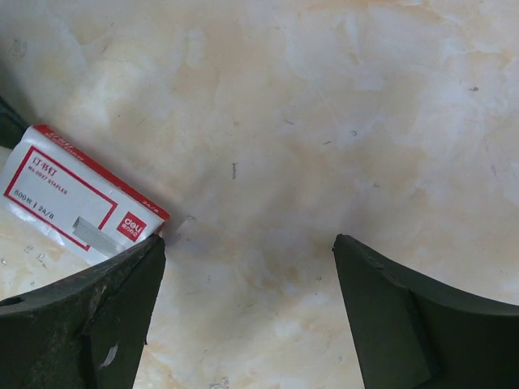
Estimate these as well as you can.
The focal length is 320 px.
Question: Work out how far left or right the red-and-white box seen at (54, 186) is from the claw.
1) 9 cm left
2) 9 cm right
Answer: 1)

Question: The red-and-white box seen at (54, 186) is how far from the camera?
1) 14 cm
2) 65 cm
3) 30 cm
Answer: 1)

